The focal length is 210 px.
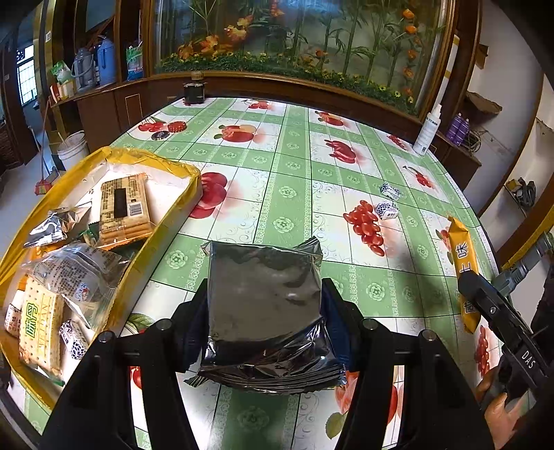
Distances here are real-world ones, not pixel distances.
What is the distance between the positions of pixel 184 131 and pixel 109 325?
37.1cm

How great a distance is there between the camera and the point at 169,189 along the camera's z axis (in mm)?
246

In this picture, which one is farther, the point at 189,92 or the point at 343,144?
the point at 189,92

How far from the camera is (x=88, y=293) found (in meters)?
0.101

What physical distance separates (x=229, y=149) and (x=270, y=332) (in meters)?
0.311

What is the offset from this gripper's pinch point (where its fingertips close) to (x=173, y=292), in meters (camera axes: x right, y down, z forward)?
(-0.082, 0.023, 0.040)

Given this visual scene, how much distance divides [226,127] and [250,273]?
0.375 meters

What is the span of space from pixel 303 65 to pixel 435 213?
112.9 cm

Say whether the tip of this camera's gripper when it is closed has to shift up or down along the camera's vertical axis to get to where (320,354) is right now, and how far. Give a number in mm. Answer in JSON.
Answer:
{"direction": "down", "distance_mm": 20}

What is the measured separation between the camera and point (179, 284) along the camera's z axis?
0.176 m

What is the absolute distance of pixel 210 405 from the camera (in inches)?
4.42

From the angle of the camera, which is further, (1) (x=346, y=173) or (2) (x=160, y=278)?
(1) (x=346, y=173)

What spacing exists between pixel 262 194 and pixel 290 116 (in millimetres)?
321

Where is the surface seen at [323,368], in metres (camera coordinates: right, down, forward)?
(0.025, 0.061, 0.075)

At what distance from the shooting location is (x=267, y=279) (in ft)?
0.324

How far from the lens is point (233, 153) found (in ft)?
1.072

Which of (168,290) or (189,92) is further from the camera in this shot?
(189,92)

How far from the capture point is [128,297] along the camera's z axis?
13.8cm

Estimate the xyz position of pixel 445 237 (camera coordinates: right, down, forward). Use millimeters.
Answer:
(298, 18, 263)

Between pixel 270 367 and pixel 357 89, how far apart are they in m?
1.388

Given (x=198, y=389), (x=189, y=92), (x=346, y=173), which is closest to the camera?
(x=198, y=389)

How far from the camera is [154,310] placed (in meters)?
0.156

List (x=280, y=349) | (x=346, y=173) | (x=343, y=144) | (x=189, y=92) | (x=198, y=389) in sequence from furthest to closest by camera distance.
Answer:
(x=189, y=92) > (x=343, y=144) > (x=346, y=173) > (x=198, y=389) > (x=280, y=349)

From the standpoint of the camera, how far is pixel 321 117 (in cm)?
50.2

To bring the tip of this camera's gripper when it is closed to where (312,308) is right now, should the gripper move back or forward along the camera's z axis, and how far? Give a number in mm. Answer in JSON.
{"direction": "back", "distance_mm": 39}

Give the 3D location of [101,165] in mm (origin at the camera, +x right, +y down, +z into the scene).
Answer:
(-247, -93, 239)

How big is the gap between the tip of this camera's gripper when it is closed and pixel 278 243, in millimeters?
92
